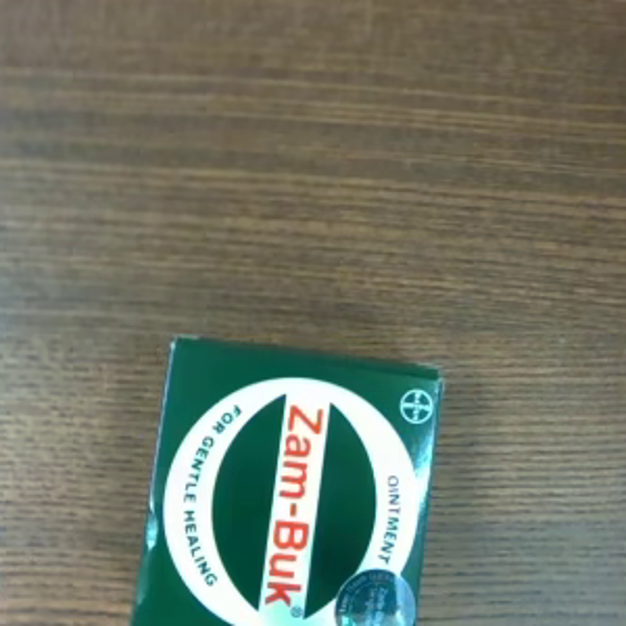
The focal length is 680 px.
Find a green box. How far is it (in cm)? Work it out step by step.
Location: (282, 560)
Endpoints: (153, 485), (427, 515)
Size in the image = sqrt((427 - 153)^2 + (515 - 485)^2) = 276 px
True size: about 5.9 cm
Distance = focal length * true size / size in the image = 680 * 5.9 / 276 = 14.5 cm
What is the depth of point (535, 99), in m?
0.20
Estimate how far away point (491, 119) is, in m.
0.20
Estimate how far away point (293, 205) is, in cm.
18.5
